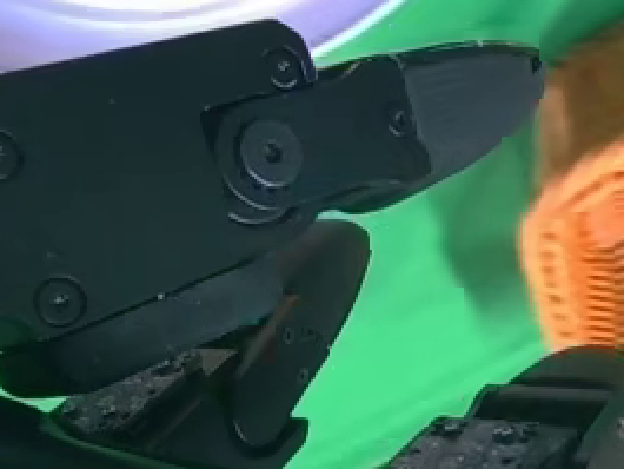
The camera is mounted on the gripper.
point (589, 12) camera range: 330mm
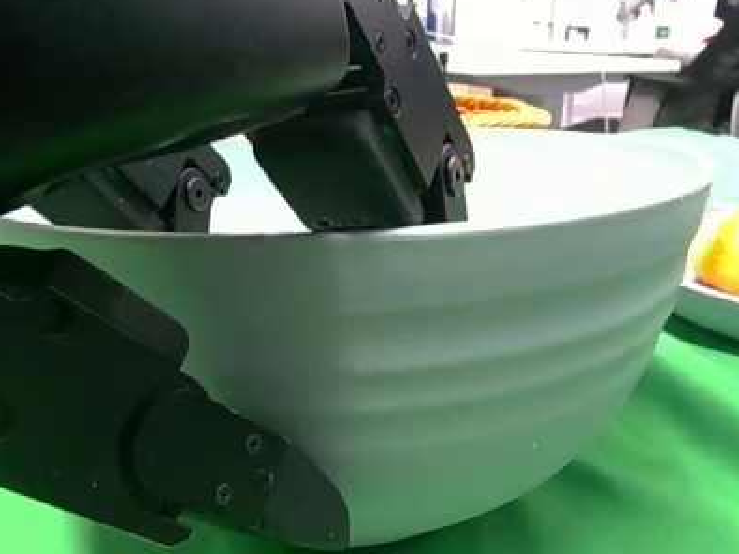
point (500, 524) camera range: 212mm
